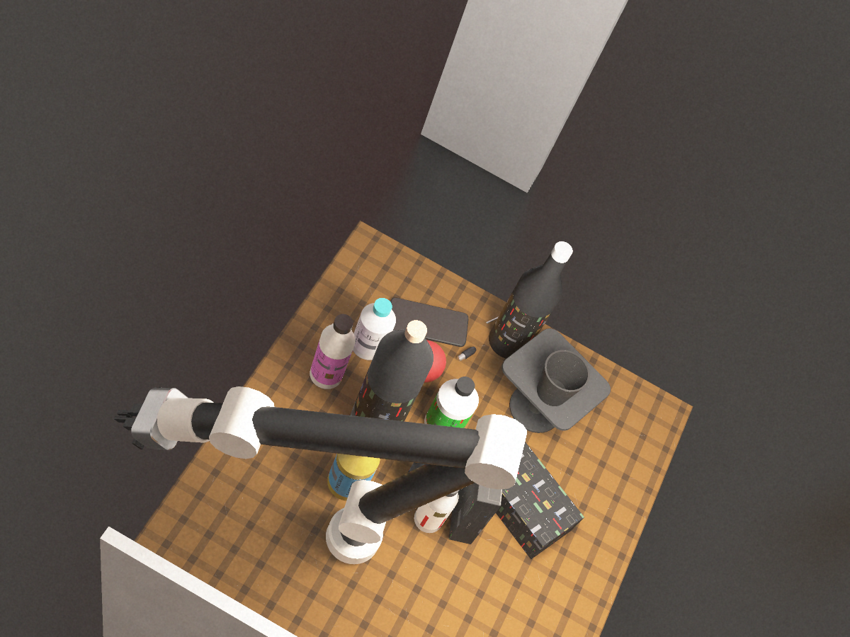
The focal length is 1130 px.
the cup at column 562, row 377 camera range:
6.1 feet.
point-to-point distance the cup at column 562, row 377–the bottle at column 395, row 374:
1.1 feet.
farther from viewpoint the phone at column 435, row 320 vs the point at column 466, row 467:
The phone at column 435, row 320.
